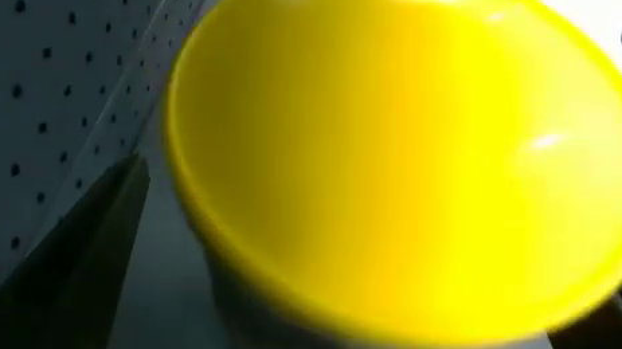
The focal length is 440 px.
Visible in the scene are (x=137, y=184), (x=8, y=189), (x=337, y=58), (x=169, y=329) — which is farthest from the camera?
(x=169, y=329)

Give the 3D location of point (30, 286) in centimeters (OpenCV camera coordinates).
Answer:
(-5.1, 2.0, 7.6)

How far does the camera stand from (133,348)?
0.234m

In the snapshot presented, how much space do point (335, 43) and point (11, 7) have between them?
0.610 ft

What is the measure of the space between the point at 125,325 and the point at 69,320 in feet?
0.602

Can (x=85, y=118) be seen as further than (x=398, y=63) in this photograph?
Yes

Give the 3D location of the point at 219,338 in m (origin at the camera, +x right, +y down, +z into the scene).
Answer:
(-0.051, 0.092, 0.240)

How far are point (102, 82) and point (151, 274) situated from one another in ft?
0.395

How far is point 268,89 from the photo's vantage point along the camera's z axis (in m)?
0.062

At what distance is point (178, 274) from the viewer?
26.0 cm

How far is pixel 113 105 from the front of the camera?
0.916 feet

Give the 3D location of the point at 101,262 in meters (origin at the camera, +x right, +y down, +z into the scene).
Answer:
(-0.045, 0.019, 0.092)

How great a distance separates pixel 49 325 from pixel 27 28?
0.585 ft

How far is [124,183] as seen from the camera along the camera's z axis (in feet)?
0.351

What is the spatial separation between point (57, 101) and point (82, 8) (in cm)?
5.4

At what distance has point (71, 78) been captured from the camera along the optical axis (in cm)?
23.3

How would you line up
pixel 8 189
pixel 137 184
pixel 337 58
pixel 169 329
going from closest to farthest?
pixel 337 58, pixel 137 184, pixel 8 189, pixel 169 329

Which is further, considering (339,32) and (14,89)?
(14,89)

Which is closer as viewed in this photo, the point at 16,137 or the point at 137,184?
the point at 137,184

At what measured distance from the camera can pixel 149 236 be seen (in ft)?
0.894

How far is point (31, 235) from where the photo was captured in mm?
215

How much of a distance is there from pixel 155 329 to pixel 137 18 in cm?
20.4

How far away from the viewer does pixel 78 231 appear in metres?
0.090
